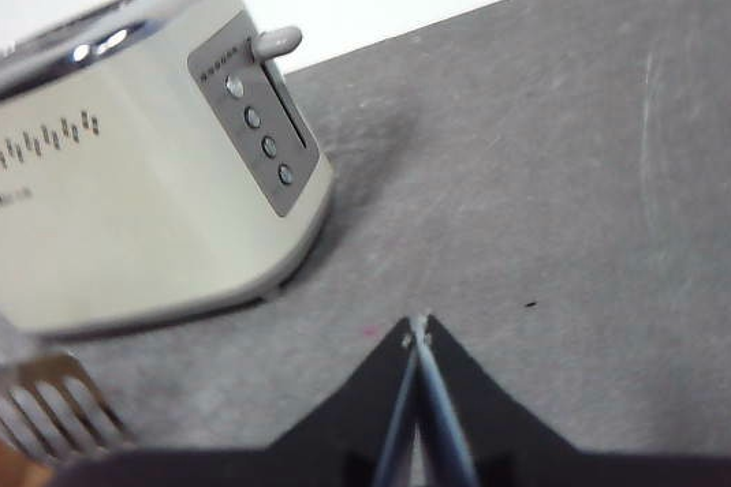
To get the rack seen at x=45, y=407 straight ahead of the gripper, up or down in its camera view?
down

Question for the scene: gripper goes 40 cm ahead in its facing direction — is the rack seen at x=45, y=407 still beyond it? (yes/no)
No

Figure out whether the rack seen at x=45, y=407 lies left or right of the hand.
left

